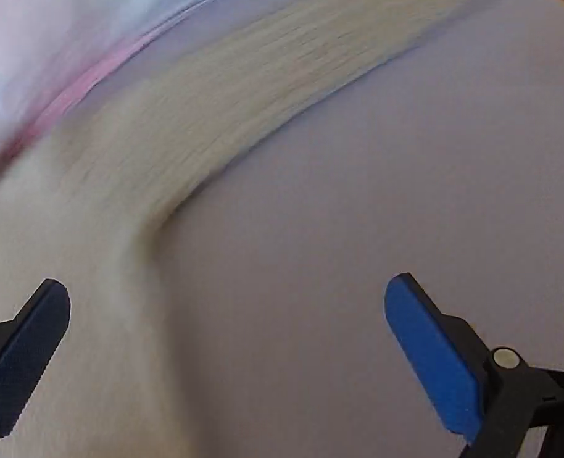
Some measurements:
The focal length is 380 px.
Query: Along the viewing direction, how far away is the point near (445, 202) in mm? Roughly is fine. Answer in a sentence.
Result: I'd estimate 175 mm.
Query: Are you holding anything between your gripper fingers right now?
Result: No, the space between the fingers is empty.
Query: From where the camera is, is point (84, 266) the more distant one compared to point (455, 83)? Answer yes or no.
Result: Yes
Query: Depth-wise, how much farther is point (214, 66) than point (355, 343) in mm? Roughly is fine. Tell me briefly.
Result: Around 107 mm deeper.
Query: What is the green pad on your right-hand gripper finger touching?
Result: That pad is blue, not green, and touches nothing
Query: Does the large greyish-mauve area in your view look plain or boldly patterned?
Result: Plain, with no bold pattern
